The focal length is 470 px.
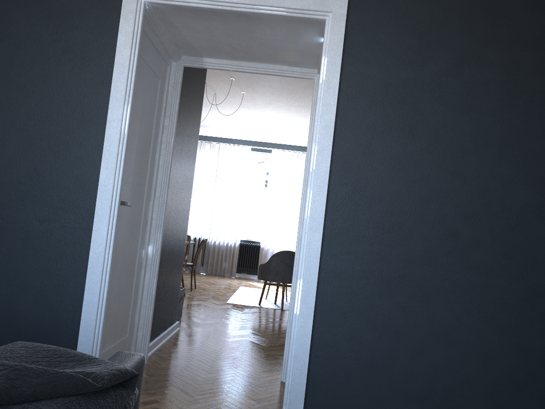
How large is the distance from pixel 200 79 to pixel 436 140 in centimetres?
263

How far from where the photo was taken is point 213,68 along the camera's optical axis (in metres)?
3.45

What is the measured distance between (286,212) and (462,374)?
760 cm

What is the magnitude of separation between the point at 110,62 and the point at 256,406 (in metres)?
2.10

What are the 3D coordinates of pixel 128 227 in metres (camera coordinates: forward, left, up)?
(2.95, 0.90, -0.09)

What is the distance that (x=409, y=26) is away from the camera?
2.46 metres

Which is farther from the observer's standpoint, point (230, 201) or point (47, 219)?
point (230, 201)

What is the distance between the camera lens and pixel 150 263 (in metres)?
3.35

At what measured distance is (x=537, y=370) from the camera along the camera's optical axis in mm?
2355

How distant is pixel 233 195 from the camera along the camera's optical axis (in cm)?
994

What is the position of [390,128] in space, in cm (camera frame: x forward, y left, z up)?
(243, -61, 43)

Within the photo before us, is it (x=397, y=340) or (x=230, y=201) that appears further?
(x=230, y=201)

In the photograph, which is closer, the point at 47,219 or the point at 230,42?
the point at 47,219

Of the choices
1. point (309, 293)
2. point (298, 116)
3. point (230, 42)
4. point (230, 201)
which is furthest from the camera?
point (230, 201)

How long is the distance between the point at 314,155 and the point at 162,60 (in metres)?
1.47

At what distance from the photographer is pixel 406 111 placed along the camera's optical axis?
2.44 metres

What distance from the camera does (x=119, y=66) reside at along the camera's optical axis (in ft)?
8.08

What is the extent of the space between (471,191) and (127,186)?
1943 mm

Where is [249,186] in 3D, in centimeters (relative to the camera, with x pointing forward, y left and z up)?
(1037, 50, 56)

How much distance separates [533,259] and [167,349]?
2723 millimetres

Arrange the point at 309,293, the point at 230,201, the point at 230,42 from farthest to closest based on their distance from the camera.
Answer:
the point at 230,201
the point at 230,42
the point at 309,293

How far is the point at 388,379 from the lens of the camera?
2376 mm

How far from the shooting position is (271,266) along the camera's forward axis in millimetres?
6474
